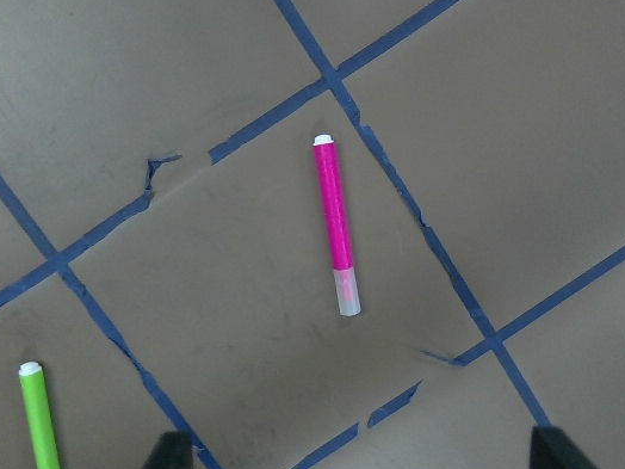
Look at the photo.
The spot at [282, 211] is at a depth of 0.411 m.
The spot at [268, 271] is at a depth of 0.417 m.
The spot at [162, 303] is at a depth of 0.415 m.
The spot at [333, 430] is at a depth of 0.436 m.
